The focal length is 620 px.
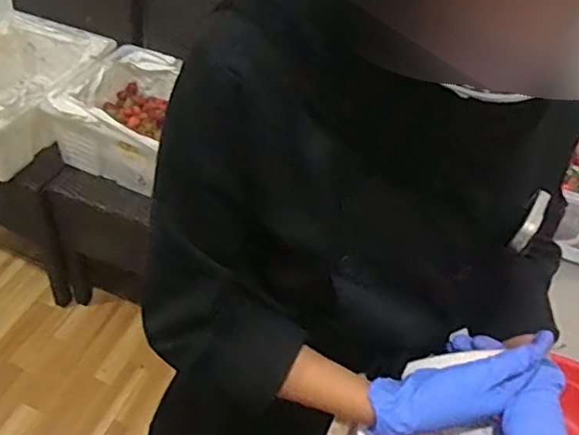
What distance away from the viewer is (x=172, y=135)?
0.47 meters

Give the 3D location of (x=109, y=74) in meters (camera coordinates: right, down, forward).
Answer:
(-0.436, -0.346, 1.455)

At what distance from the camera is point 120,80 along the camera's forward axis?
1.47 m

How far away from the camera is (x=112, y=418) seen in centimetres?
143.9

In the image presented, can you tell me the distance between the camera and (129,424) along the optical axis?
1.43m

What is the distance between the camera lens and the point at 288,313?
532 mm

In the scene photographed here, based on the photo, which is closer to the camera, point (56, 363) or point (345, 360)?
point (345, 360)

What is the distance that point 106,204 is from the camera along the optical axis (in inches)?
53.79

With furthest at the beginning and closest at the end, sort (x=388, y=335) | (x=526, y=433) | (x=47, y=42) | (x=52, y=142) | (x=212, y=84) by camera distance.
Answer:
(x=47, y=42) → (x=52, y=142) → (x=388, y=335) → (x=526, y=433) → (x=212, y=84)

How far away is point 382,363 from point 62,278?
49.64 inches

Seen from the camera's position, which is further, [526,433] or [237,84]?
[526,433]

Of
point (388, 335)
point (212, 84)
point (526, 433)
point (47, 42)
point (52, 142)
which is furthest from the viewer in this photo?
point (47, 42)

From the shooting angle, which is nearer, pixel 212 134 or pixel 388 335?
pixel 212 134

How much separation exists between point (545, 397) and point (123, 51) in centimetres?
127.6

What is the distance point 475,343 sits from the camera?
568 mm

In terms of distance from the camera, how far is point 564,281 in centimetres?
99.6

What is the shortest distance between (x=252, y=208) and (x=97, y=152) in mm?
912

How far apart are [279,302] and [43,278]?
1323mm

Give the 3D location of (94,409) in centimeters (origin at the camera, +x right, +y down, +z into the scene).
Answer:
(-47.6, 46.8, 148.5)

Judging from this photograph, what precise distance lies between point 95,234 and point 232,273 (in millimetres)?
1121

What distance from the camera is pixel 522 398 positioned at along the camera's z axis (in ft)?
1.75

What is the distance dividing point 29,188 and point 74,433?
22.97 inches

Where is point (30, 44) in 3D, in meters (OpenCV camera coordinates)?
(-0.685, -0.457, 1.580)
